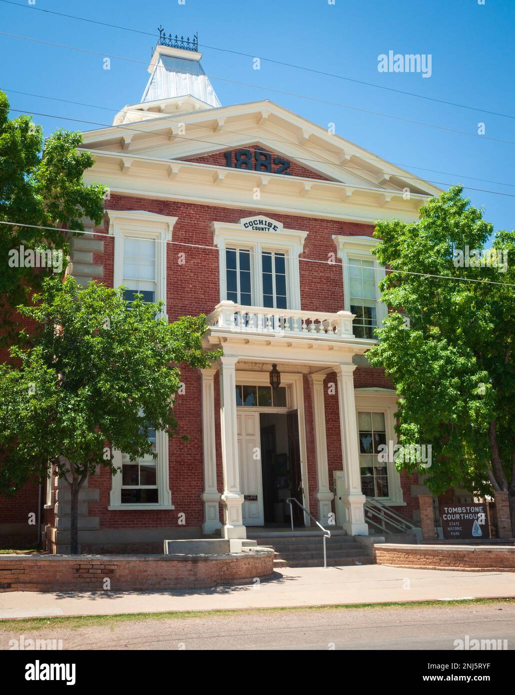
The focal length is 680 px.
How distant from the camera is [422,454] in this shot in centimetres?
1609

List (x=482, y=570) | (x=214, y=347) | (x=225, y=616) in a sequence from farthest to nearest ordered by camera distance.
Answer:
(x=214, y=347) > (x=482, y=570) > (x=225, y=616)

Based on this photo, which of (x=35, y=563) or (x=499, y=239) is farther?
(x=499, y=239)

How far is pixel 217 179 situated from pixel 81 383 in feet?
27.5

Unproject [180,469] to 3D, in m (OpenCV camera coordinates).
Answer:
(-1.93, 3.03, 16.97)

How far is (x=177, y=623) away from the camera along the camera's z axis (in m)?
8.70

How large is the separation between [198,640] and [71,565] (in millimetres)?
4483

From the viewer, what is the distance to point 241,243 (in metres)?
19.2

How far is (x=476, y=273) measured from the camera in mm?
16891

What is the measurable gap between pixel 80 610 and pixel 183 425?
794 centimetres

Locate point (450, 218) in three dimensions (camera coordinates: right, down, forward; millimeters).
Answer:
(4873, -3255, 17188)

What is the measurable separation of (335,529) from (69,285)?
9092 millimetres

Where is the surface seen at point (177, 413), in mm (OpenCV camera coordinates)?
(-2026, 1678, 17281)

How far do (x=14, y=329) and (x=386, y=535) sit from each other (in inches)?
416

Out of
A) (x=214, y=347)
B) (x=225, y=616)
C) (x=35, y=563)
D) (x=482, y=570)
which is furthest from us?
(x=214, y=347)

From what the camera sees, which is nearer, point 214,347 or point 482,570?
point 482,570

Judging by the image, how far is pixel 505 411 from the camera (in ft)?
55.6

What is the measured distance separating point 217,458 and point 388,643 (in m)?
10.3

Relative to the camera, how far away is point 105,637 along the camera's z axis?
7.81m

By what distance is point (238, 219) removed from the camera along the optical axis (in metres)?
19.2

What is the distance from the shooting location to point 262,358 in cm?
1681

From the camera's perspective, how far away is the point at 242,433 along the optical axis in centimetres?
1850

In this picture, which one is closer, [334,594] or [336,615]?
[336,615]
